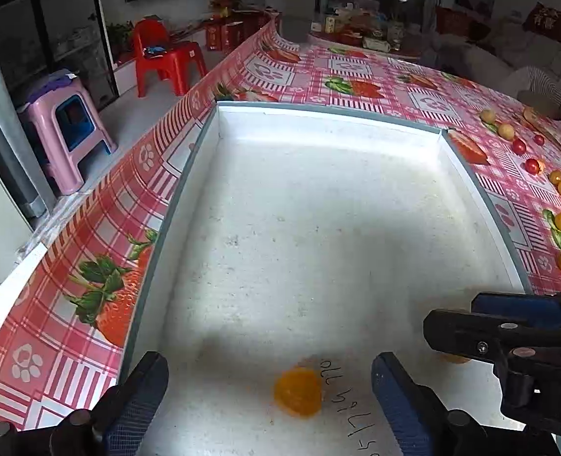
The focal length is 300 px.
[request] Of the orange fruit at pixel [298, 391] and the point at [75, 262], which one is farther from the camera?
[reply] the point at [75, 262]
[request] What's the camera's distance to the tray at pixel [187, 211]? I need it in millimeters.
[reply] It's about 178 millimeters away.
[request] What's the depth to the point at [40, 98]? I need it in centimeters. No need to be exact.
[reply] Roughly 83 centimeters.
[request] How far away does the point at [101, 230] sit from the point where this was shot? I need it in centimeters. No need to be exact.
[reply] Estimated at 16 centimeters.
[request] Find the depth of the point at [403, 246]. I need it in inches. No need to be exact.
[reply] Around 7 inches.
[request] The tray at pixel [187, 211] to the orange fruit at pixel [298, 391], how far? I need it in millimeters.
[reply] 120 millimeters or so.
